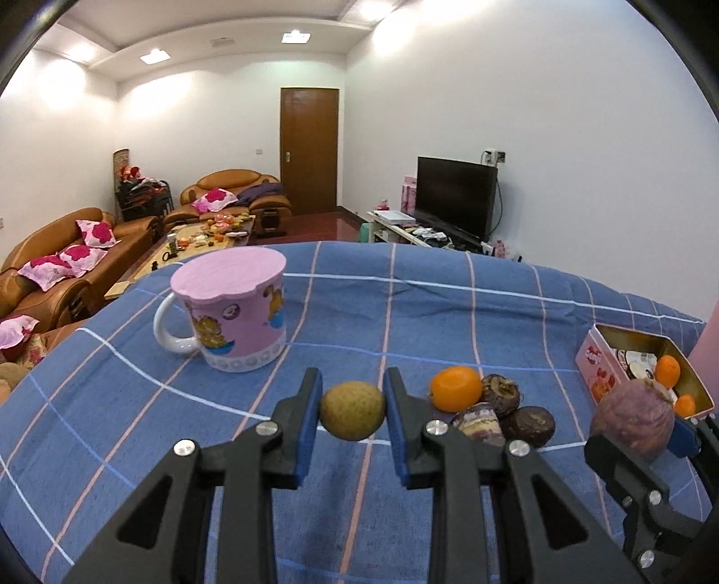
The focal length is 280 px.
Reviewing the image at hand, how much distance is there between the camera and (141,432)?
0.475 feet

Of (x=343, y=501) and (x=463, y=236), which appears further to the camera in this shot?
(x=463, y=236)

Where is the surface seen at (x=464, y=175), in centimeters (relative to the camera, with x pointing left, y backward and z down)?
(-68.3, -142.7, -79.4)

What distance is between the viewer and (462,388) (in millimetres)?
176

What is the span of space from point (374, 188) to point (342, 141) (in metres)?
1.412

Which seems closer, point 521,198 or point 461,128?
point 521,198

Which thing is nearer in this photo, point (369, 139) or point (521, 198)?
point (521, 198)

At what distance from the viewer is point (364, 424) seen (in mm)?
98

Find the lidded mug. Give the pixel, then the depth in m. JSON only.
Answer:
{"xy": [234, 309], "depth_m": 0.187}

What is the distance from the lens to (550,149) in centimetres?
94.4

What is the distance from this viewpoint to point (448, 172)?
5.104ft

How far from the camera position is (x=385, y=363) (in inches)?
9.16

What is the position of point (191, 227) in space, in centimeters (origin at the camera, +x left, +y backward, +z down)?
(124.8, -182.4, -62.2)

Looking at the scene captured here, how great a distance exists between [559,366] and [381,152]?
2991 millimetres

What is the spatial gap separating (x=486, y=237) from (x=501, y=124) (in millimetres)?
729

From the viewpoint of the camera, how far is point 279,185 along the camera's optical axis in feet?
10.319

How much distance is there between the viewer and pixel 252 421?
0.569ft

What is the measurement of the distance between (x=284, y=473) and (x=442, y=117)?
2.279 metres

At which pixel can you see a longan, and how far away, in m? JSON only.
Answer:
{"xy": [353, 411], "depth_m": 0.097}
